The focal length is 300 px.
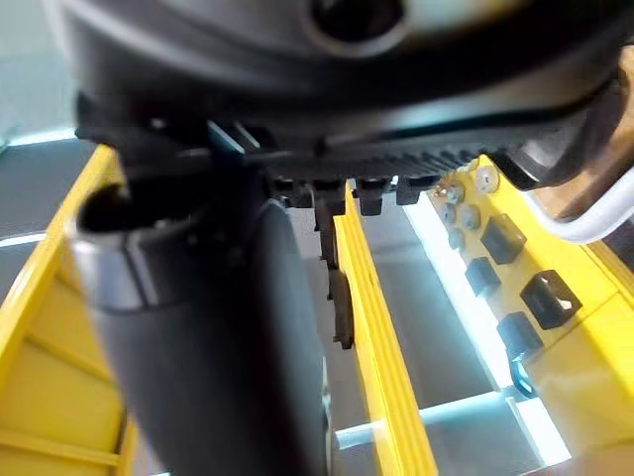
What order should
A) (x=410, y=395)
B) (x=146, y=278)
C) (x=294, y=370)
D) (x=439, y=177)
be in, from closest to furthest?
(x=146, y=278) → (x=294, y=370) → (x=439, y=177) → (x=410, y=395)

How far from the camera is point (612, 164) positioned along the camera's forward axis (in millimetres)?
279

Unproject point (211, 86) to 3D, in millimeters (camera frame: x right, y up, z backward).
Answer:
(-21, 29, -56)

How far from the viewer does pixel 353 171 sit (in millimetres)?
76

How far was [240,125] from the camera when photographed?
2.40 inches

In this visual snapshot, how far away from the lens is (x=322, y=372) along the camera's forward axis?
7.8 cm

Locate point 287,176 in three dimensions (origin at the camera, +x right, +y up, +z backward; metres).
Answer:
(-0.009, 0.017, -0.075)

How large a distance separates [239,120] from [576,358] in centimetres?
96.4

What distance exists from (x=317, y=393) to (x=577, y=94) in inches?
3.23

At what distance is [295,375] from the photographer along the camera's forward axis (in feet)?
0.211

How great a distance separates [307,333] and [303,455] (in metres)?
0.026

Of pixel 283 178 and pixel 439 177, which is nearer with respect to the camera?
pixel 283 178

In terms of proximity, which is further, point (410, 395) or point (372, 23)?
point (410, 395)

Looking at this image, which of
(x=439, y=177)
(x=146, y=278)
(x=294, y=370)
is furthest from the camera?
(x=439, y=177)

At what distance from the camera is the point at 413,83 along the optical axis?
53 millimetres

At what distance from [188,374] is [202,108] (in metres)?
0.049

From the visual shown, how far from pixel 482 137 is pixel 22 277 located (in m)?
0.727

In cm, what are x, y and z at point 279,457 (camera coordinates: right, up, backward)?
(-0.9, -4.4, -6.2)

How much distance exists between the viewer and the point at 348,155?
0.067 m

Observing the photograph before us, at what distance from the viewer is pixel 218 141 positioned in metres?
0.062

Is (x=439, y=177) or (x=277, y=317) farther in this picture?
(x=439, y=177)

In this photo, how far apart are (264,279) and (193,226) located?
18 millimetres

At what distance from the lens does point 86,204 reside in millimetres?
46
